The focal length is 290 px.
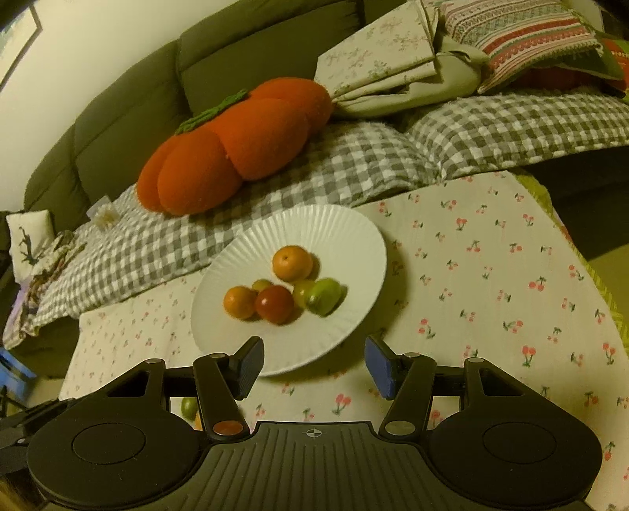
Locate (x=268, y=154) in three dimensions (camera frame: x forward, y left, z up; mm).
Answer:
(354, 60, 151)

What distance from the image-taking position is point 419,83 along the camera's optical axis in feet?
1.255

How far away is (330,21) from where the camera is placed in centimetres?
56.8

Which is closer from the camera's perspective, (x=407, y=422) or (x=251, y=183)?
(x=407, y=422)

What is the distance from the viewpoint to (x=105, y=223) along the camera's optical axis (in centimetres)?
58.5

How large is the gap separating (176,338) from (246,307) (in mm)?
130

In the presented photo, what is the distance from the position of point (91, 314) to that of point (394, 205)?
1.896 feet

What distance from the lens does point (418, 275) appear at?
26.9cm

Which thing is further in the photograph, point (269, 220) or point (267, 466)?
point (269, 220)

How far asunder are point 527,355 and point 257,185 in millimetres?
389

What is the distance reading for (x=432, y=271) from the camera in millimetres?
266

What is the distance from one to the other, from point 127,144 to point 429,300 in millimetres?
1025

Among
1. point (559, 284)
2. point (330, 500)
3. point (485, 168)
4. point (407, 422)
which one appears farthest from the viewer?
point (485, 168)

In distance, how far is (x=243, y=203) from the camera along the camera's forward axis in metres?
0.404

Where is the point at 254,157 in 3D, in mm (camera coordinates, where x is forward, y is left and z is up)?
(351, 78, 148)

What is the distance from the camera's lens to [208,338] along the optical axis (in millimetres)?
270

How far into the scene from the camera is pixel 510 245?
23.8cm
